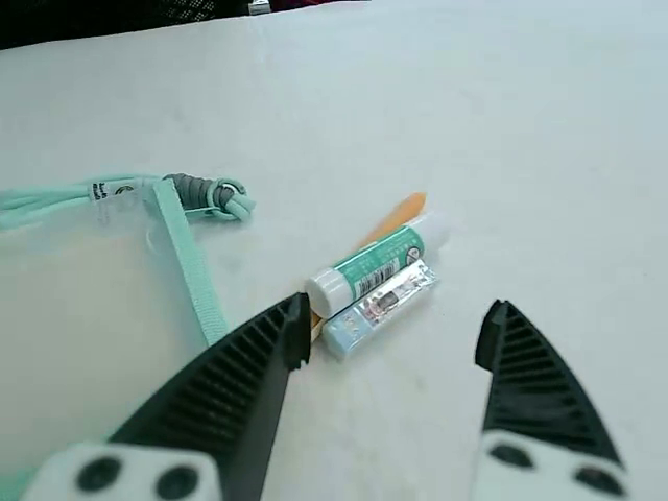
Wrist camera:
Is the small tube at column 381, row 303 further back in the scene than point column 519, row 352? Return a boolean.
true
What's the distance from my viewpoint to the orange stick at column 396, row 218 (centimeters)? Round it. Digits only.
26
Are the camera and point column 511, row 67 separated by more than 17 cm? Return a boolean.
true
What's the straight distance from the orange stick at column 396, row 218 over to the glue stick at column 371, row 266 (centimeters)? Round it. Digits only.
6
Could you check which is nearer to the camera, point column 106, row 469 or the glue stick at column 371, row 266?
point column 106, row 469
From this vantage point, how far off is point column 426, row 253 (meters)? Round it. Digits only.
0.24
